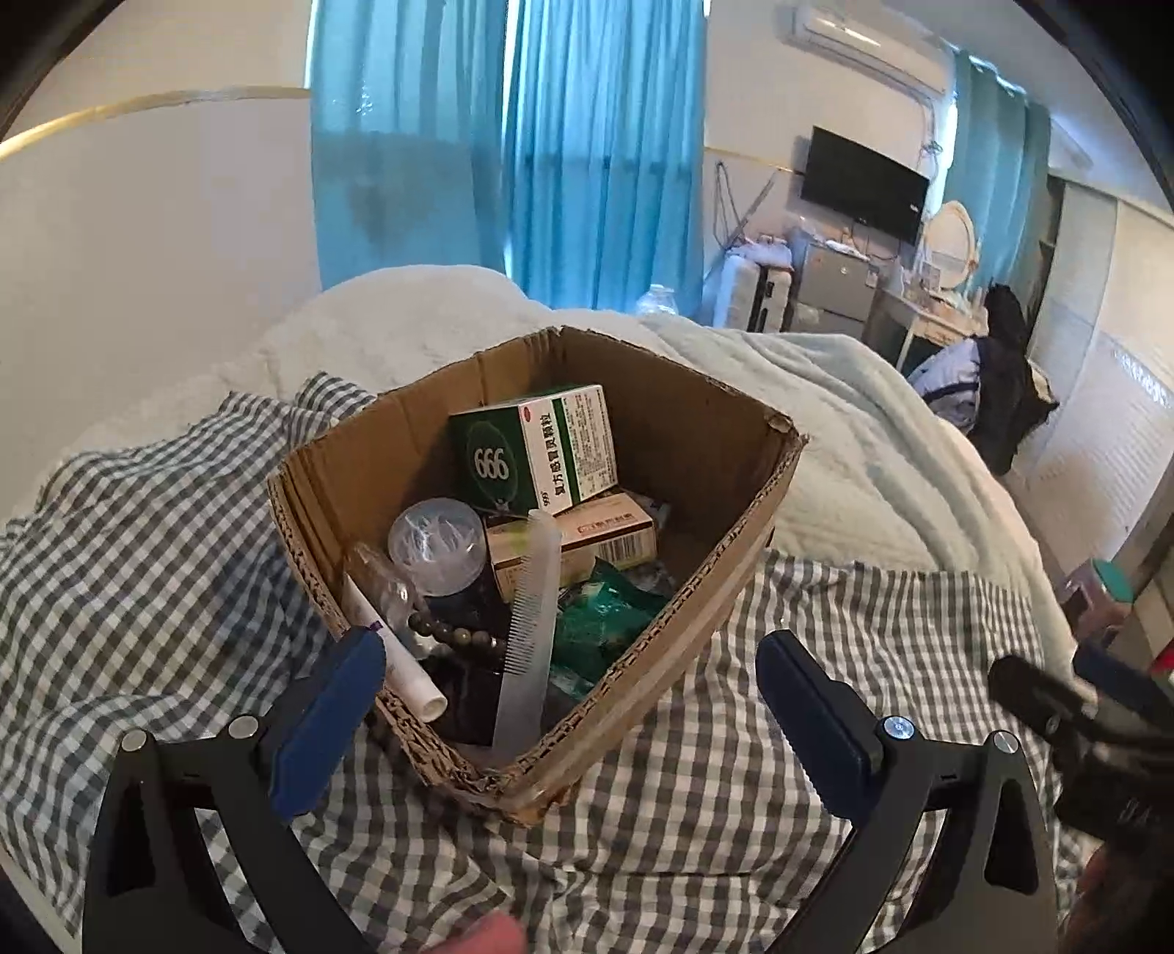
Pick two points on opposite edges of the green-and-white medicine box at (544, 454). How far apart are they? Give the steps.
Physical span: about 11.9 cm
Edges: (459, 471), (612, 441)
Span in pixels = sqrt((612 - 459)^2 + (471 - 441)^2) = 156 px
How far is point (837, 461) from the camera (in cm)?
49.7
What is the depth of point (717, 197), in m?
1.75
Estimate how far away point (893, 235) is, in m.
1.58
